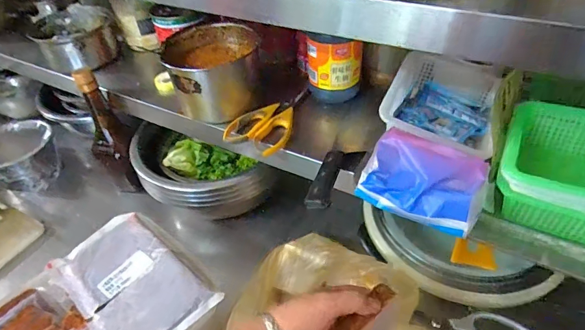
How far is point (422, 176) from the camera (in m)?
0.389
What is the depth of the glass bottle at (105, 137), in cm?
74.7
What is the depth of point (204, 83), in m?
0.589
